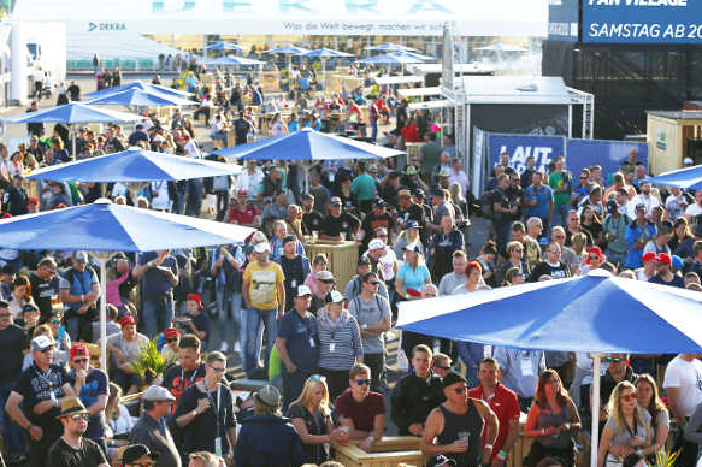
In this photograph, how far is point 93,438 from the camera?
17.4 m

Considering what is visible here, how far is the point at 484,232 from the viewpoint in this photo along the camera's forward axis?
43627 mm

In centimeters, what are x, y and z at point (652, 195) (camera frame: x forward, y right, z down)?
(3449, 410, -52)

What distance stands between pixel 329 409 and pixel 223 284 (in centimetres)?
1154

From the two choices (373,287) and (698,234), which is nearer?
(373,287)

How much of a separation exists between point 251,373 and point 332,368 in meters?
5.09

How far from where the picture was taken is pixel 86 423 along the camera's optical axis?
1545cm

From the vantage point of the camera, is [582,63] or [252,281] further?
[582,63]

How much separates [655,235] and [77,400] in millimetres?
15567

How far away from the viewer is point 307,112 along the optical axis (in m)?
71.3

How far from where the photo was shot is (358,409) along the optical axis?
59.5 ft

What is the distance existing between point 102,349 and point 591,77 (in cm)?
3888

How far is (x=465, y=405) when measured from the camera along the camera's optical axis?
672 inches

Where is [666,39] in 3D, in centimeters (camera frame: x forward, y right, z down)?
(5764, 719, -443)

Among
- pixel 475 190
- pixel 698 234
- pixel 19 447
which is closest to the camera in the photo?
pixel 19 447

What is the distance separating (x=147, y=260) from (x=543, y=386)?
1035cm

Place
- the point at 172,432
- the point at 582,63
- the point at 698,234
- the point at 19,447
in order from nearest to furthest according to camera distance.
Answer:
1. the point at 172,432
2. the point at 19,447
3. the point at 698,234
4. the point at 582,63

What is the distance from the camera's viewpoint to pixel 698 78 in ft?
191

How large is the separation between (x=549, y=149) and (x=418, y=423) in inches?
1072

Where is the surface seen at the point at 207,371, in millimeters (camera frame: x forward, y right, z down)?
(17328, -983, 945)

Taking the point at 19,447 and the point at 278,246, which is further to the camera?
the point at 278,246

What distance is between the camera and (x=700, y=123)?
4544 cm

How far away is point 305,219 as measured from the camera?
3325cm
